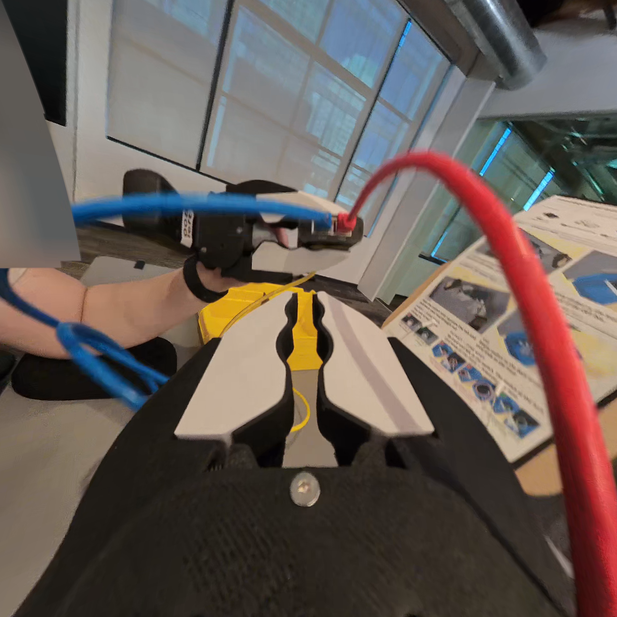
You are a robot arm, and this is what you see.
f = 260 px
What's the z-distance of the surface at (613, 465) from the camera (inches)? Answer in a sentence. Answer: The distance from the camera to the surface at (613, 465) is 12.3 inches.
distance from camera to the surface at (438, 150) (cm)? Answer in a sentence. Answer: The range from the camera to the surface at (438, 150) is 309.6 centimetres.
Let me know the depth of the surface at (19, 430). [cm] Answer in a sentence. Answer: The surface at (19, 430) is at a depth of 28.8 centimetres.
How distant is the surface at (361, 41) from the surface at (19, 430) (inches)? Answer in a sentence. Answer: Going straight from the surface at (19, 430) to the surface at (361, 41) covers 140.4 inches.
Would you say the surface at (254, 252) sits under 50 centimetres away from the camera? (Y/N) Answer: Y
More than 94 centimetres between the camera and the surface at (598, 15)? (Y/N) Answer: Y
